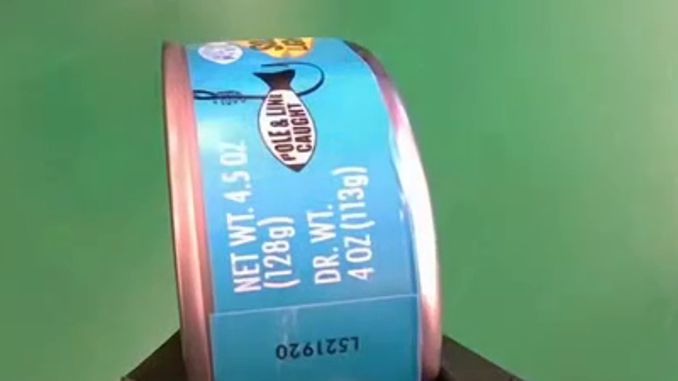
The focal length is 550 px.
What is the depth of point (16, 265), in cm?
21.6
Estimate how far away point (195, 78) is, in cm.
7.7
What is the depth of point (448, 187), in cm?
23.1
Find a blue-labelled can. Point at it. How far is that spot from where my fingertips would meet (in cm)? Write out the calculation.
Where the fingertips would meet: at (311, 336), depth ≈ 10.9 cm
Blue-labelled can: at (304, 224), depth ≈ 6.9 cm
Ahead = object depth − fingertip depth = 6.9 − 10.9 = -4.0 cm
Right of the fingertips ≈ -0.5 cm
Down from the fingertips ≈ -2.1 cm
Total distance = √(ahead² + right² + down²) = √((-4.0)² + (-0.5)² + (-2.1)²) = 4.5 cm
